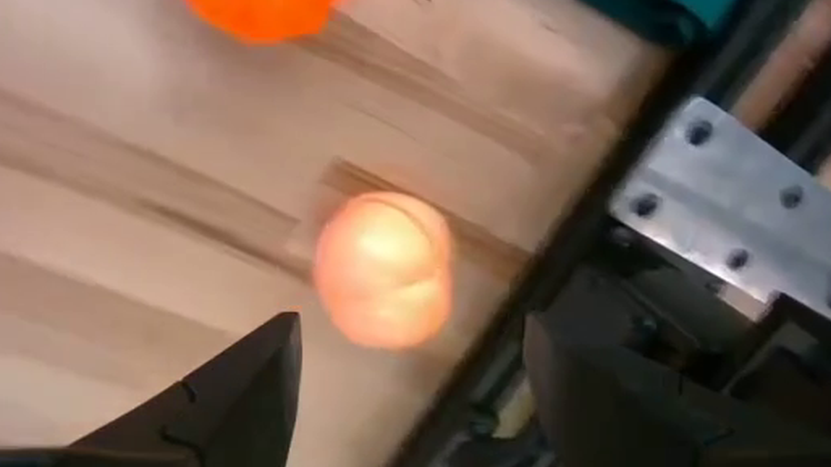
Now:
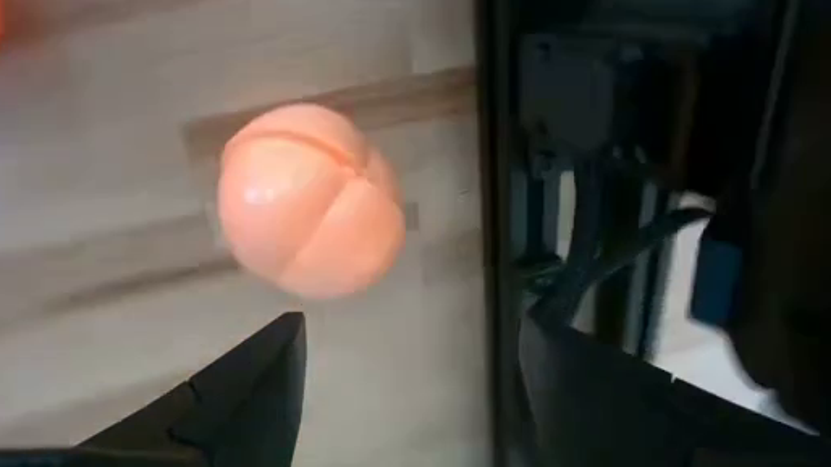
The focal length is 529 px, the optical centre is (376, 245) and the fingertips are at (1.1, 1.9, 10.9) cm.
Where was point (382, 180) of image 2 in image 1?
[447, 289]
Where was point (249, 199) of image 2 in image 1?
[360, 244]
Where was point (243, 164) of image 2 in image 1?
[371, 217]
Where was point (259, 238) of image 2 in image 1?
[347, 274]
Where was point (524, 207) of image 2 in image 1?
[501, 369]
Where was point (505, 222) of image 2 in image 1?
[480, 371]
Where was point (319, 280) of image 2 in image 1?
[365, 327]
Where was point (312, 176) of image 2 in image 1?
[412, 258]
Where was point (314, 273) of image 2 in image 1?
[366, 321]
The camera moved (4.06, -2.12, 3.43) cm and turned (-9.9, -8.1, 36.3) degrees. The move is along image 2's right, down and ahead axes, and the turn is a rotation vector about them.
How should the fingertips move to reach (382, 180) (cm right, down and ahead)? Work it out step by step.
Match in image 1: (447, 289)
Lens distortion: small
Corrected for the turn = (447, 289) rotated by (9.9, 8.1, -36.3) degrees = (505, 127)
Parallax in x = 505 - 382 = 123 px
Pixels from centre = 505 - 376 = 129 px
Depth = (focal length * move right - pixels from centre * move ahead) / parallax = (529 * 4.06 - 129 * 3.43) / 123 = (2147.74 - 442.47) / 123 = 1705.27 / 123 = 13.9 cm
Right of the camera = (x - centre x) * depth / focal length = (382 - 376) * 13.9 / 529 = 0.2 cm
Down from the camera = (y - centre y) * depth / focal length = (180 - 245) * 13.9 / 529 = -1.7 cm
From the fingertips = (right, down, depth) - fingertips = (0.2, -1.7, 13.9) - (1.1, 1.9, 10.9) = (-0.9, -3.6, 3.0) cm
Between the fingers? no
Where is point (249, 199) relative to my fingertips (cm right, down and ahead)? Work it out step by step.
Match in image 1: (360, 244)
Lens distortion: small
Corrected for the turn = (360, 244) rotated by (9.9, 8.1, -36.3) degrees = (405, 144)
Parallax in x = 405 - 249 = 156 px
Pixels from centre = 405 - 376 = 29 px
Depth = (focal length * move right - pixels from centre * move ahead) / parallax = (529 * 4.06 - 29 * 3.43) / 156 = (2147.74 - 99.47) / 156 = 2048.27 / 156 = 13.1 cm
Right of the camera = (x - centre x) * depth / focal length = (249 - 376) * 13.1 / 529 = -3.1 cm
Down from the camera = (y - centre y) * depth / focal length = (199 - 245) * 13.1 / 529 = -1.1 cm
From the fingertips = (right, down, depth) - fingertips = (-3.1, -1.1, 13.1) - (1.1, 1.9, 10.9) = (-4.2, -3.0, 2.2) cm
Between the fingers? no
